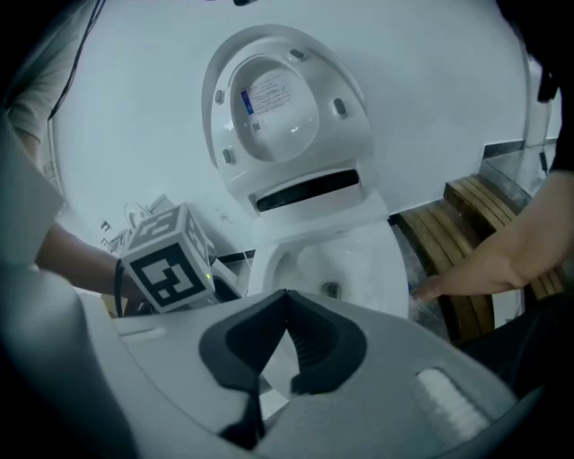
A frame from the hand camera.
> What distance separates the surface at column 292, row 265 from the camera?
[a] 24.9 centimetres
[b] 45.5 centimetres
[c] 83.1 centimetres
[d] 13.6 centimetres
[b]
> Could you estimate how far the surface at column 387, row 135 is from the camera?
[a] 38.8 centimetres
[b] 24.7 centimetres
[a]
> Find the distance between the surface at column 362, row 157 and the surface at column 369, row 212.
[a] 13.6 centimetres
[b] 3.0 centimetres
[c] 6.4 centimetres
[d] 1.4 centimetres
[a]
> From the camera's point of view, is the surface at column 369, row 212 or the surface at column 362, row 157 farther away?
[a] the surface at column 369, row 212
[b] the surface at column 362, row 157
[a]
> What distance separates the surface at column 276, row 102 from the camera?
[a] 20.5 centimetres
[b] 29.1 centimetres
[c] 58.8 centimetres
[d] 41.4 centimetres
[b]
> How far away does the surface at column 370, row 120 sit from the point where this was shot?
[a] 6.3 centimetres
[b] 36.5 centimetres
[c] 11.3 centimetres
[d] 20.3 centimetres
[b]
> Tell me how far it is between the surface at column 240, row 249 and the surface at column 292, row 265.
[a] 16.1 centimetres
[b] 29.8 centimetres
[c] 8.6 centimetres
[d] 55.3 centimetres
[d]
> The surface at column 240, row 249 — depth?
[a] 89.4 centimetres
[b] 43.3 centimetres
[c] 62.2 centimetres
[a]
